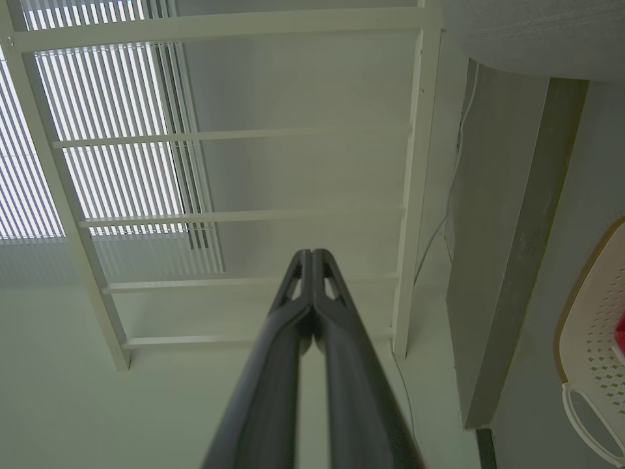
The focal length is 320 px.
- closer: the surface at (0,74) or the basket at (596,306): The basket at (596,306)
- more remote of the surface at (398,185) and the surface at (512,324): The surface at (398,185)
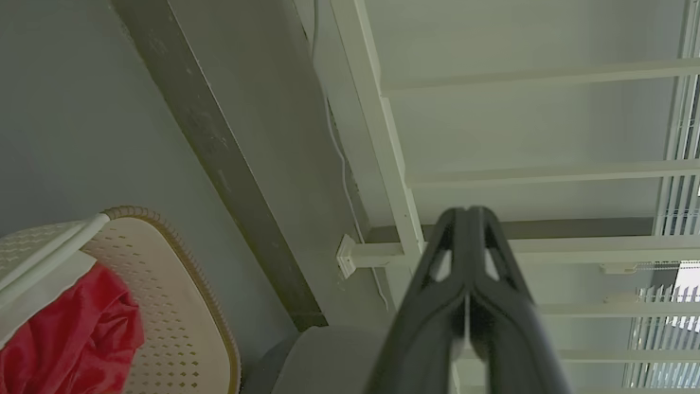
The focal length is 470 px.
- closer: the surface at (416,52) or the surface at (235,388): The surface at (235,388)
- more remote of the surface at (338,224) and the surface at (617,32): The surface at (338,224)
